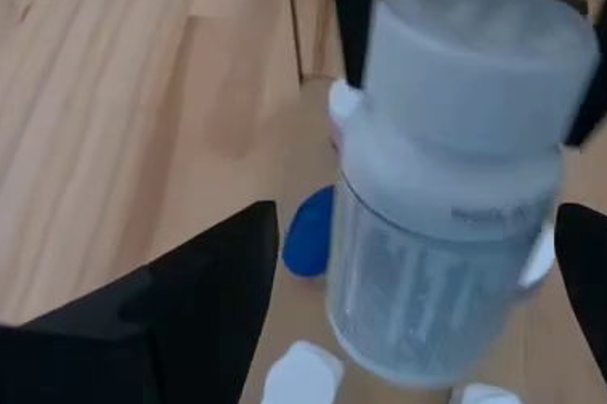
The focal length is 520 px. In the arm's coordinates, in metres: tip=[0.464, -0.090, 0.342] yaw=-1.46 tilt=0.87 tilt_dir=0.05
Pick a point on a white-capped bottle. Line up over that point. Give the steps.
White-capped bottle: at (447, 175)
Spot straight below the gripper: (425, 232)
Offset right in the image ≈ 0.002 m
Offset up in the image ≈ 0.006 m
Image right, in the arm's axes = (cos(yaw), sin(yaw)) = (cos(-1.46), sin(-1.46)) = (0.111, -0.994)
Image up, in the arm's axes = (-sin(yaw), cos(yaw)) = (0.994, 0.111)
Move = offset right × image right + offset up × image up = 0.002 × (0.111, -0.994) + 0.006 × (0.994, 0.111) = (0.006, -0.001) m
Goal = tip + move = (0.464, -0.090) + (0.006, -0.001) = (0.470, -0.091) m
Length of the move = √(0.006² + (-0.001)²) = 0.006 m
Already lined up (within 0.02 m)? 0.006 < 0.02, so yes
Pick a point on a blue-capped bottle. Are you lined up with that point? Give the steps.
Blue-capped bottle: at (307, 228)
Spot straight below the gripper: (425, 232)
Offset right in the image ≈ -0.040 m
Offset up in the image ≈ 0.076 m
Image right, in the arm's axes = (cos(yaw), sin(yaw)) = (cos(-1.46), sin(-1.46)) = (0.111, -0.994)
Image up, in the arm's axes = (-sin(yaw), cos(yaw)) = (0.994, 0.111)
Move = offset right × image right + offset up × image up = -0.040 × (0.111, -0.994) + 0.076 × (0.994, 0.111) = (0.071, 0.048) m
Goal = tip + move = (0.464, -0.090) + (0.071, 0.048) = (0.535, -0.042) m
Length of the move = √(0.071² + 0.048²) = 0.086 m
Lined up (within 0.02 m)? 0.086 ≥ 0.02, so no
